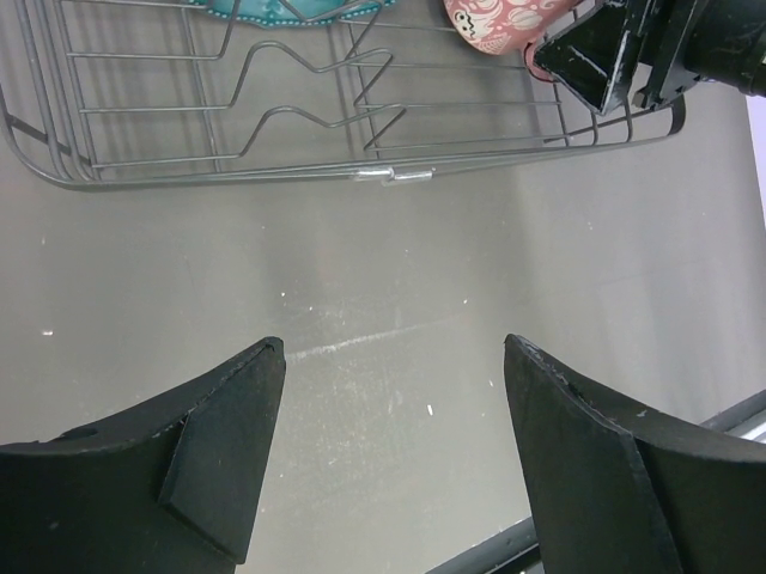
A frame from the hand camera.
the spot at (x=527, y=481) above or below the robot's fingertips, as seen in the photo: below
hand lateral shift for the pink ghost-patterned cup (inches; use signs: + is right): +3
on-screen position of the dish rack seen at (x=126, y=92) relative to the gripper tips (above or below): above
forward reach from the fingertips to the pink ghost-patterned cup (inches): 12
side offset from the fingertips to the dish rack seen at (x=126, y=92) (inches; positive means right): -6
